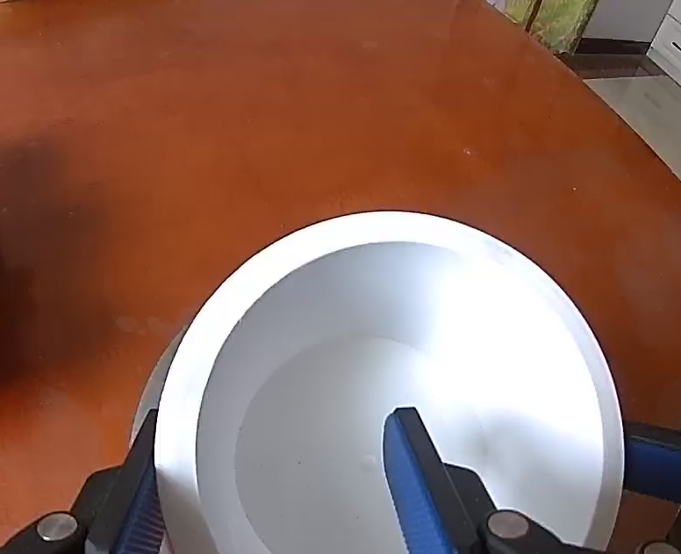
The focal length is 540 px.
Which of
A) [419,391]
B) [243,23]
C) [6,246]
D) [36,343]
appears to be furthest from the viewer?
[243,23]

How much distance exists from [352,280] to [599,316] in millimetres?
185

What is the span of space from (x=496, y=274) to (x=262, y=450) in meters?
0.074

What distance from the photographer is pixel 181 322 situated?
21.1 centimetres

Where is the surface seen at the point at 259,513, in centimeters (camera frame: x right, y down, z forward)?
(-2.0, 6.0, 12.7)

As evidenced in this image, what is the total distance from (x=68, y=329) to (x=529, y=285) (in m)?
0.172

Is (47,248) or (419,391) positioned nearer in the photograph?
(419,391)

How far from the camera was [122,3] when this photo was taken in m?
0.367

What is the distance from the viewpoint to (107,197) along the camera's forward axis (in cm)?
24.3

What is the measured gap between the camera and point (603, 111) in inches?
15.88

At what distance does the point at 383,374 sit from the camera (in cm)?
15.1

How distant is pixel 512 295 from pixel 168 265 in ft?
0.497

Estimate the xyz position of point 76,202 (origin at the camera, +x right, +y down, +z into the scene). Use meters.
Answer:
(-0.127, -0.037, 0.237)

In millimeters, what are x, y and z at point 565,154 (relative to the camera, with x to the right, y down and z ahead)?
(157, -84, 345)

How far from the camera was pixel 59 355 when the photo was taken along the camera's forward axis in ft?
0.623

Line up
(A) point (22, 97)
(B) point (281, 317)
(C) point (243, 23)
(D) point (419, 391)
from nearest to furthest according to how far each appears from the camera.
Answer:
1. (B) point (281, 317)
2. (D) point (419, 391)
3. (A) point (22, 97)
4. (C) point (243, 23)

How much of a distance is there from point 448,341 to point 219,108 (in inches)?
8.43

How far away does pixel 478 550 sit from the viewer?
0.075 metres

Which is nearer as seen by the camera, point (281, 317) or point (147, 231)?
point (281, 317)

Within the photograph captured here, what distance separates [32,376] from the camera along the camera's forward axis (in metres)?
0.182

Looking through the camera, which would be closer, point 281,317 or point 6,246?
point 281,317

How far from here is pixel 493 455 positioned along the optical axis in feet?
0.472

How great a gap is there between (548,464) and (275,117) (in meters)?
0.244
